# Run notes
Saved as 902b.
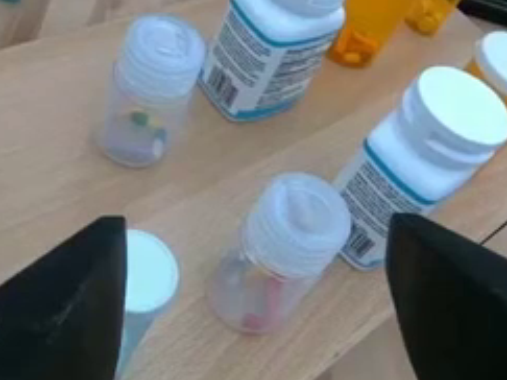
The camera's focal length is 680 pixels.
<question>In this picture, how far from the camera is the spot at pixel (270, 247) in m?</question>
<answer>Maybe 0.223 metres.</answer>
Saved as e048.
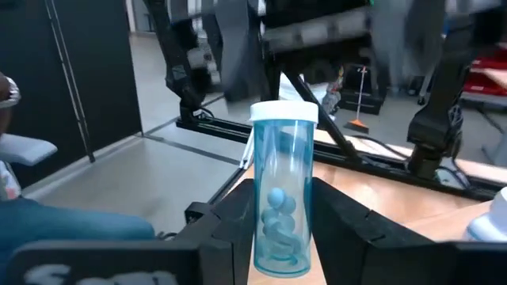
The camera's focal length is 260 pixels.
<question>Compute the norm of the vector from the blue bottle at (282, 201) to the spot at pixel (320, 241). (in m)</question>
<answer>roughly 0.018 metres</answer>
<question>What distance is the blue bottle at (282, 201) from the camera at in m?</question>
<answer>It's roughly 0.091 metres from the lens.</answer>
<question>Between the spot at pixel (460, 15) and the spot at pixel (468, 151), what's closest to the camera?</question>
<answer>That would be the spot at pixel (460, 15).</answer>
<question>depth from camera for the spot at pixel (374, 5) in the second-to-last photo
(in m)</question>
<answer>Its depth is about 0.349 metres.</answer>
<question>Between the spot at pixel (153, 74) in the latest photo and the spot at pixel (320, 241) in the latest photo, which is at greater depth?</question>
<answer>The spot at pixel (153, 74) in the latest photo is the more distant one.</answer>
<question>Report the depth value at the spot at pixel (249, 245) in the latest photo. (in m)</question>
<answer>It's 0.084 metres away.</answer>
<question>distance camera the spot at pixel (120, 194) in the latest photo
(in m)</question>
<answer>Somewhere near 1.707 metres.</answer>
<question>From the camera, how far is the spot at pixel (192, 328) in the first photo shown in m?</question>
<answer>0.249 metres, roughly.</answer>
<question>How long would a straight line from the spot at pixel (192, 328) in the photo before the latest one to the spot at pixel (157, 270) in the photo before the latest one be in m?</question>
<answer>I get 0.071 metres.</answer>
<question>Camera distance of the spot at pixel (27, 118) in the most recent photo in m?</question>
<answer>1.571 metres or so.</answer>
